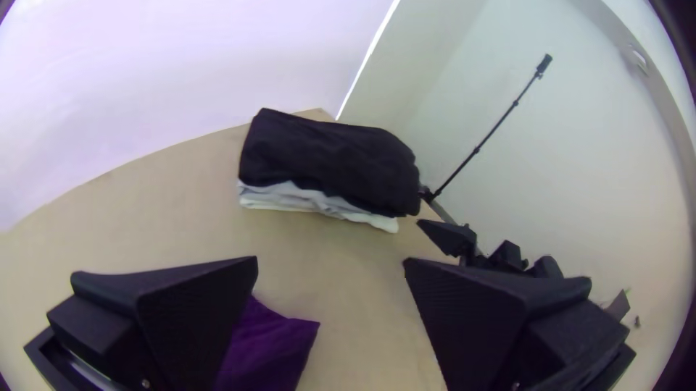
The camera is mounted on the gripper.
further back: the surface at [304, 174] or the surface at [336, 216]: The surface at [336, 216].
the surface at [454, 90] or the surface at [180, 57] farther away: The surface at [454, 90].
lens-to-surface at [303, 327] distance: 12.4 inches.
the surface at [336, 216] distance from the surface at [304, 174]: 4.6 inches.
the surface at [180, 57] to the surface at [454, 90] straight line: 67.2 inches.
estimated depth of the surface at [155, 267]: 11.6 inches.
